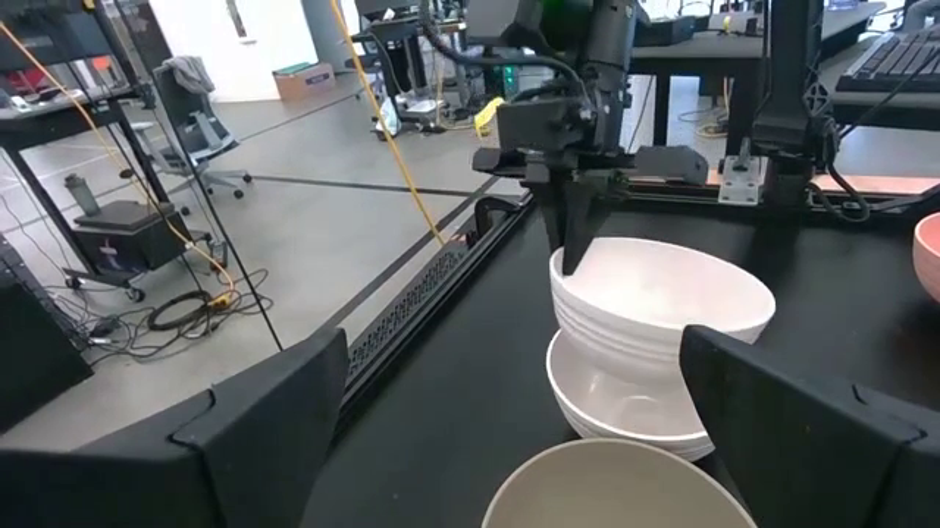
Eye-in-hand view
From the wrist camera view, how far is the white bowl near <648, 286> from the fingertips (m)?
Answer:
The gap is 0.319 m.
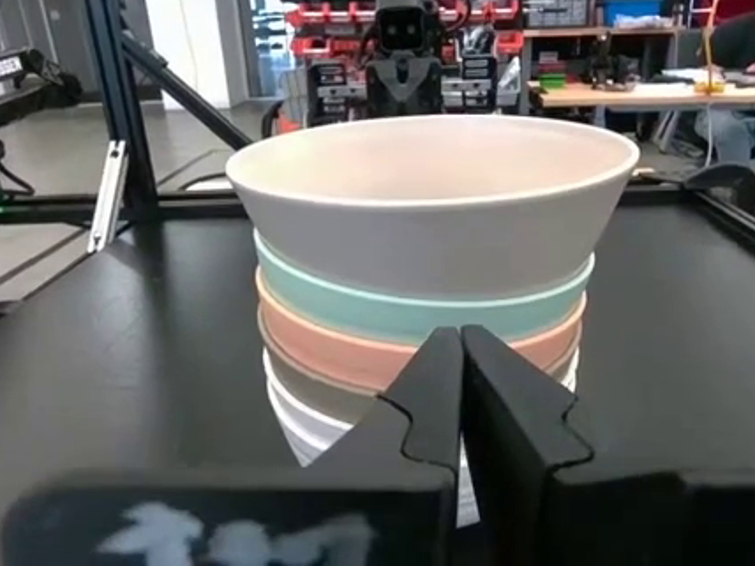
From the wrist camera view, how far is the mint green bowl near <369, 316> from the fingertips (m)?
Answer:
The gap is 0.097 m.
